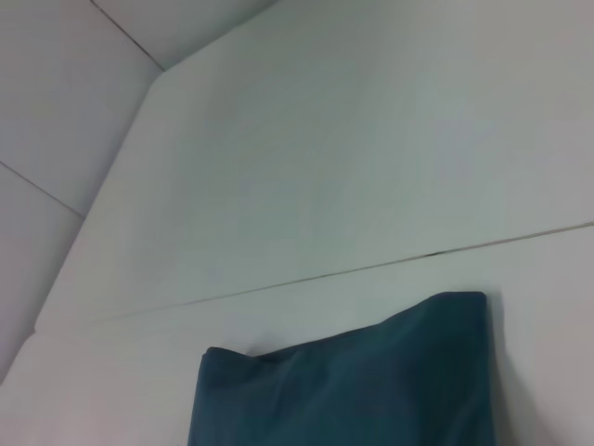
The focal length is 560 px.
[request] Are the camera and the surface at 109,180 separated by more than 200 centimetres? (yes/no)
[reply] no
